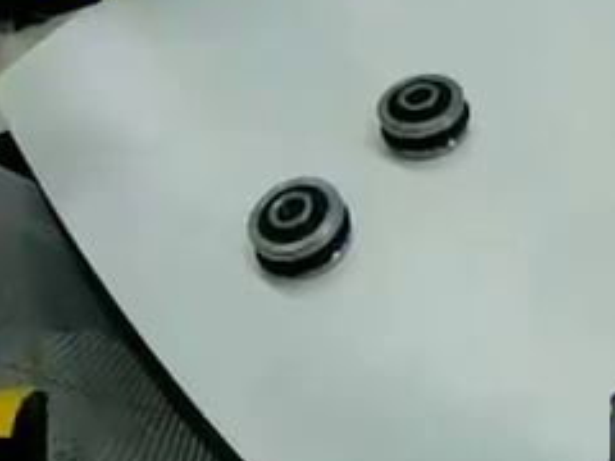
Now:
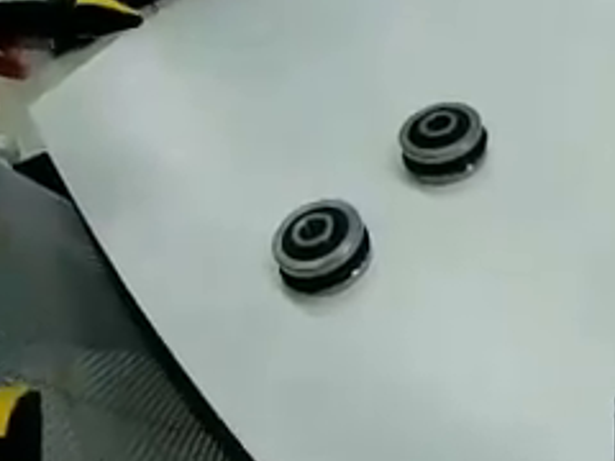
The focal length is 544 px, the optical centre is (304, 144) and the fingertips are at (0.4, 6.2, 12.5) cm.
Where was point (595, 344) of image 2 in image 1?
[583, 323]
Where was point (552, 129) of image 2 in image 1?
[533, 99]
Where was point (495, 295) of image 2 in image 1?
[482, 275]
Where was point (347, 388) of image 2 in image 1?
[331, 374]
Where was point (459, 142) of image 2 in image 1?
[441, 116]
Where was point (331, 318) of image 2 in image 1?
[311, 301]
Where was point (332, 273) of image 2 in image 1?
[312, 255]
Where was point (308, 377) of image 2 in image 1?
[290, 364]
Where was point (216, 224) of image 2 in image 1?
[189, 202]
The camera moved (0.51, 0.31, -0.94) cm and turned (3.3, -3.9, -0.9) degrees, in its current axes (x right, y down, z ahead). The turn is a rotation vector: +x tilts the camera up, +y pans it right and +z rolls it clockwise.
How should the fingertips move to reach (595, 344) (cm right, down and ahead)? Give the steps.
In image 1: (583, 323)
Lens distortion: too large to triangulate
Estimated depth: about 16.2 cm
Right of the camera: about 10.2 cm
Down from the camera: about 7.0 cm
Offset = (right, down, depth) - fingertips = (10.2, 7.0, 16.2) - (0.4, 6.2, 12.5) = (9.8, 0.8, 3.7) cm
Is that point where the fingertips would close? no
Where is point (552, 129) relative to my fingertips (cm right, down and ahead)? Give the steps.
In image 1: (533, 99)
Lens distortion: too large to triangulate
Estimated depth: about 25.4 cm
Right of the camera: about 12.5 cm
Down from the camera: about -0.8 cm
Offset = (right, down, depth) - fingertips = (12.5, -0.8, 25.4) - (0.4, 6.2, 12.5) = (12.1, -7.0, 12.9) cm
Is that point where the fingertips would close? no
